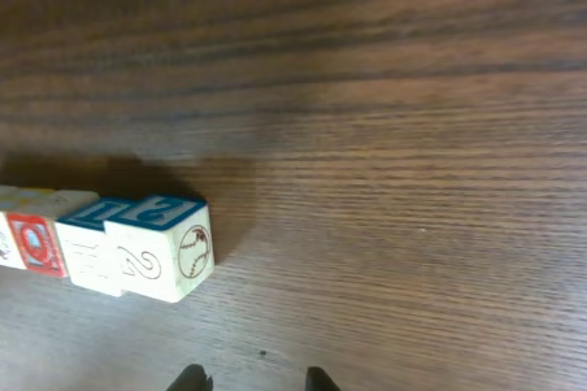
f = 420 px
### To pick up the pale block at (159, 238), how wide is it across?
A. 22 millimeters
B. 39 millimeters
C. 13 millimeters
B

